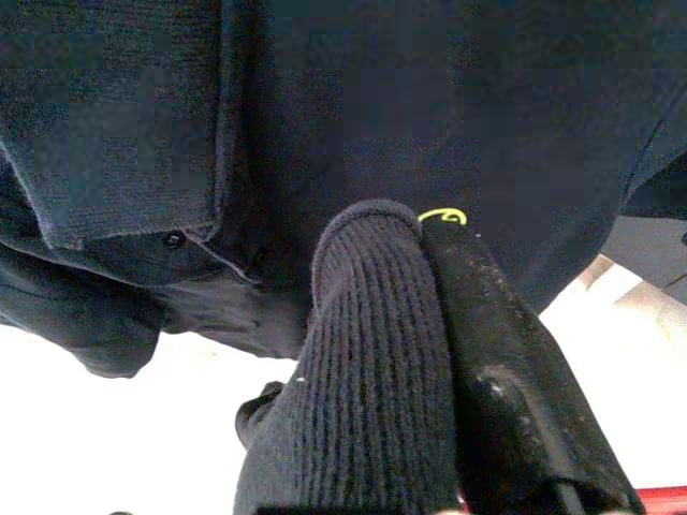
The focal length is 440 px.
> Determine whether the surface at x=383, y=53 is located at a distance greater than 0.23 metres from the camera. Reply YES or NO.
NO
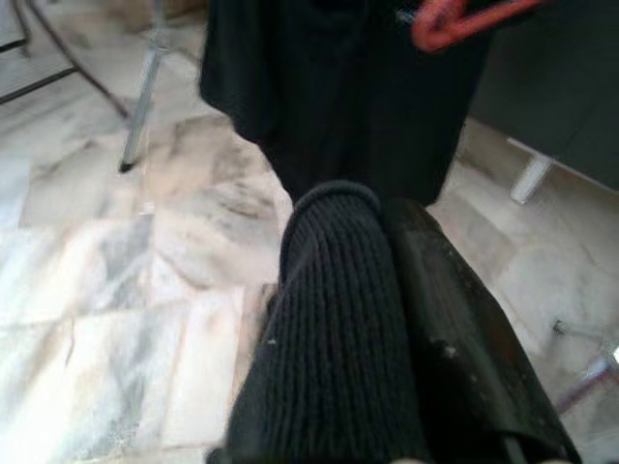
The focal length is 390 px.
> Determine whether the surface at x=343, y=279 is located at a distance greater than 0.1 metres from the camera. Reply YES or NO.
NO
